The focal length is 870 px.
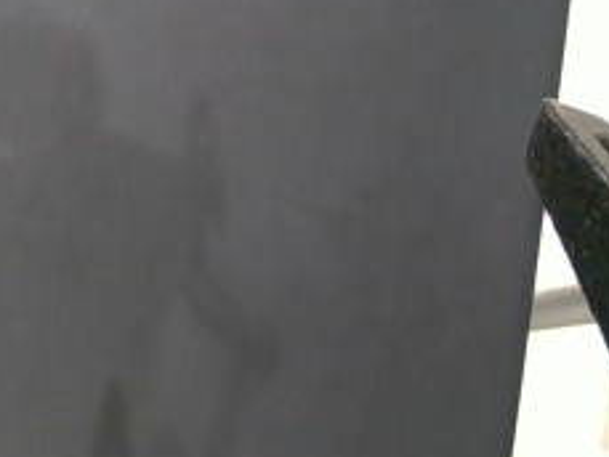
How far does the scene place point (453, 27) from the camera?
463 millimetres

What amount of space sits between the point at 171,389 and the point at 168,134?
0.361 feet

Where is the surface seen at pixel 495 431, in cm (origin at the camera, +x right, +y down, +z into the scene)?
(8.5, 9.3, 43.2)

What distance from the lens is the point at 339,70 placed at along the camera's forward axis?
42.6cm

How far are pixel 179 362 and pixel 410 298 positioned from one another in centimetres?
11.8

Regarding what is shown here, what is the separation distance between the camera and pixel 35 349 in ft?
1.098

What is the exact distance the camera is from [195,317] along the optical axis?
14.56 inches

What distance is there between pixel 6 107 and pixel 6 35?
3.3cm

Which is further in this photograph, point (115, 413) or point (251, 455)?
point (251, 455)

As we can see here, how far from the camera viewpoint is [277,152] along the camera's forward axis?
40.2 centimetres

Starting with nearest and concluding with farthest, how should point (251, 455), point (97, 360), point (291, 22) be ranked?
point (97, 360), point (251, 455), point (291, 22)

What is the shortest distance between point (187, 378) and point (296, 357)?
0.052 meters

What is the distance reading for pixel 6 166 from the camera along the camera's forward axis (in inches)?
13.42

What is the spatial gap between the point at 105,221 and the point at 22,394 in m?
0.078

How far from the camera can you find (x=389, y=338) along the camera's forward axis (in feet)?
1.355

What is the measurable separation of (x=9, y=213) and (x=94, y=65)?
3.05 inches

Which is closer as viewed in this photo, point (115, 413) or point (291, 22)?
point (115, 413)

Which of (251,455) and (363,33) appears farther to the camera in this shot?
(363,33)

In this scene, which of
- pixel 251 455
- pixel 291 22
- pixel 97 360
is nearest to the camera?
pixel 97 360

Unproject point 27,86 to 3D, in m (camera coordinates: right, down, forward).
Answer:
(-0.117, -0.060, 0.351)

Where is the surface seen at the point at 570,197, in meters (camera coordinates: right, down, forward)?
(0.034, -0.004, 0.123)

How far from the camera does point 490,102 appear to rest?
0.465 meters

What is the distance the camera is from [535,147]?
134mm
